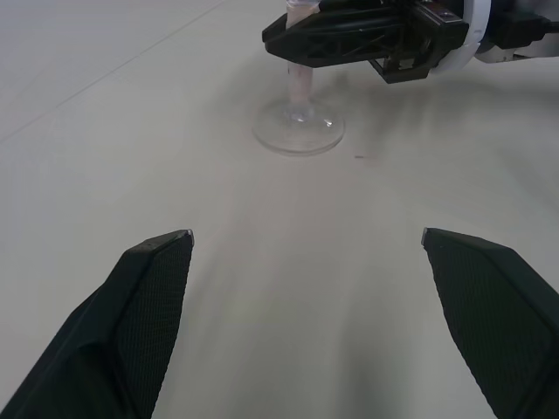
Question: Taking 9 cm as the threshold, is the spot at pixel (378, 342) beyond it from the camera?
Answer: yes

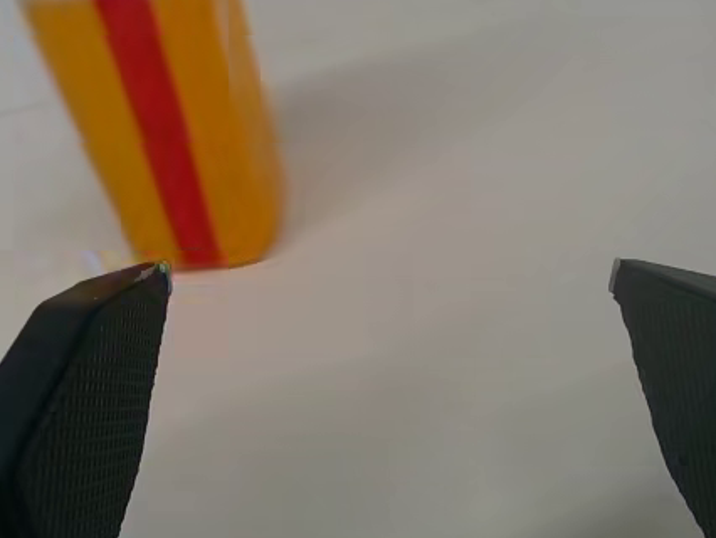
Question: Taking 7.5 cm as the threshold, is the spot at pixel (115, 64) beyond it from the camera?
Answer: yes

